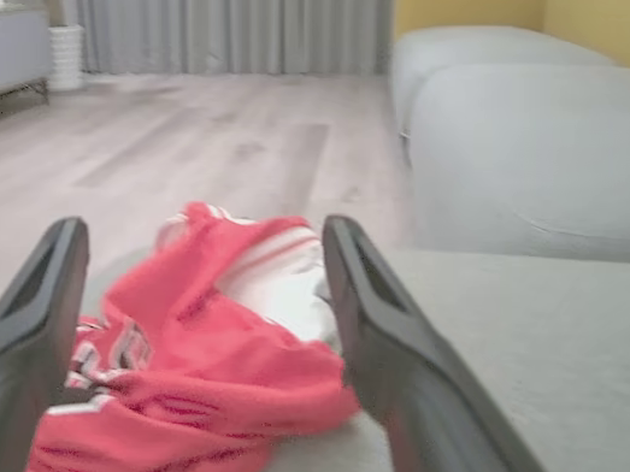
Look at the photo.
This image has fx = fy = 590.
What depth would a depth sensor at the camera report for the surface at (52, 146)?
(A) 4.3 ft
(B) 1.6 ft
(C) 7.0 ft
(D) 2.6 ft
(C)
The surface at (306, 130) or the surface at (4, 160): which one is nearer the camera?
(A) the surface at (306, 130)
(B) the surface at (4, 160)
(B)
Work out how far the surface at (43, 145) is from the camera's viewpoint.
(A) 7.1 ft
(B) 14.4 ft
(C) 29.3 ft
(A)
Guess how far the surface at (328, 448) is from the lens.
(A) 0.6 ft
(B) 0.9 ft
(B)
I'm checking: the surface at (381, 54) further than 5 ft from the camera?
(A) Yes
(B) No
(A)
